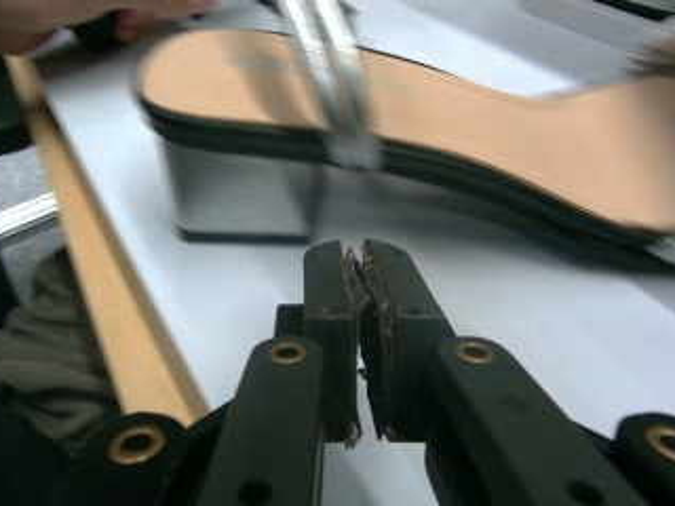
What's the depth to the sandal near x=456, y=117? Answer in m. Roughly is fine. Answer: 0.14 metres
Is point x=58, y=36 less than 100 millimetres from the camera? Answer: no
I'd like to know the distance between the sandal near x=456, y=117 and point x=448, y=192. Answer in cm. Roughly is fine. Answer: 4 centimetres
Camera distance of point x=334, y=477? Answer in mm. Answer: 109 millimetres
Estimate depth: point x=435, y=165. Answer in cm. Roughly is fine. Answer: 13 centimetres
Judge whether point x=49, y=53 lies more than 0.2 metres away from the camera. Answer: yes
